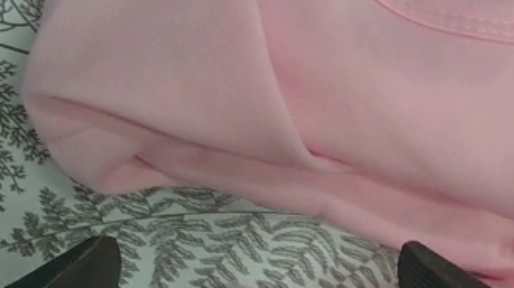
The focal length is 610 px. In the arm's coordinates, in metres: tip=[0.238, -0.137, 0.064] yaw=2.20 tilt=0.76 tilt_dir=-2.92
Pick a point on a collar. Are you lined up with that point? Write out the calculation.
Collar: at (474, 13)
Spot straight below the gripper: (203, 211)
Error right in the picture ~ 0.067 m
Error up in the picture ~ 0.060 m
Picture right, in the arm's axes = (cos(yaw), sin(yaw)) = (cos(2.20), sin(2.20)) = (-0.589, 0.808)
Picture up, in the arm's axes = (-sin(yaw), cos(yaw)) = (-0.808, -0.589)
Move = error right * picture right + error up * picture up = 0.067 * (-0.589, 0.808) + 0.060 * (-0.808, -0.589) = (-0.088, 0.019) m
Goal = tip + move = (0.238, -0.137) + (-0.088, 0.019) = (0.150, -0.118) m
Length of the move = sqrt((-0.088)**2 + 0.019**2) = 0.090 m
Lined up (within 0.02 m)? 0.090 >= 0.02, so no
